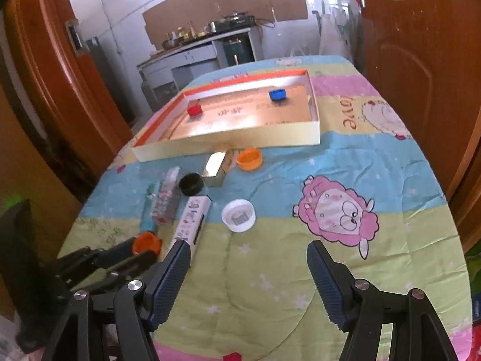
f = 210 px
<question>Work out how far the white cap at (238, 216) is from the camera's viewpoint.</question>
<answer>The depth is 189mm.</answer>
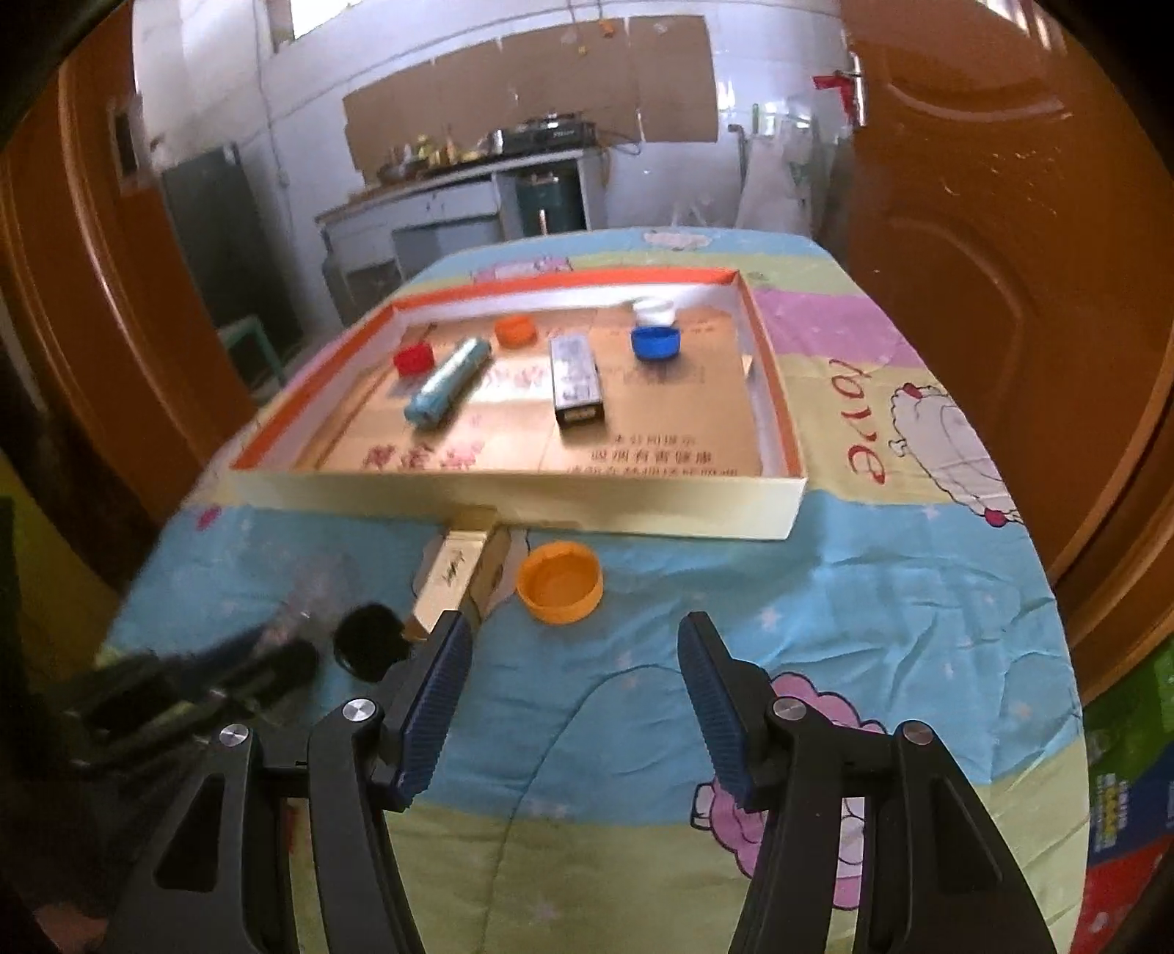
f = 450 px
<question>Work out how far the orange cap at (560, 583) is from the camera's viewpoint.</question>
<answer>The depth is 163mm.</answer>
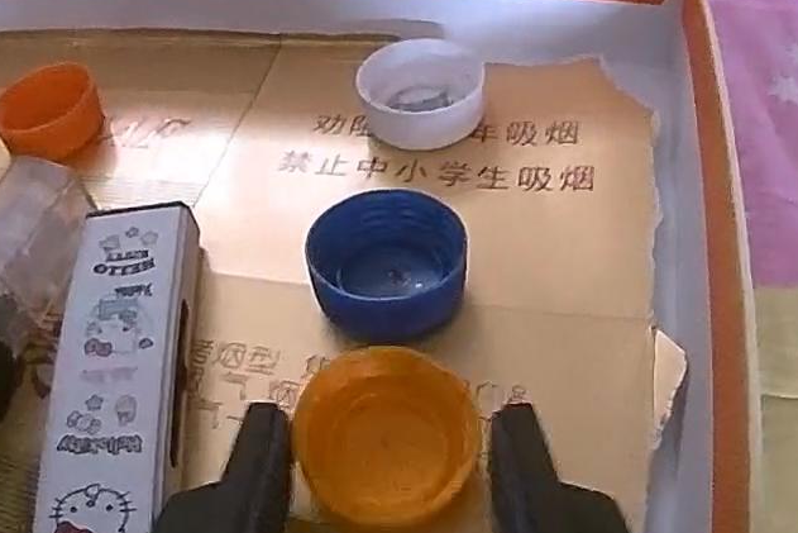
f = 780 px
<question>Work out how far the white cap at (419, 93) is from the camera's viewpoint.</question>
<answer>The depth is 183mm.</answer>
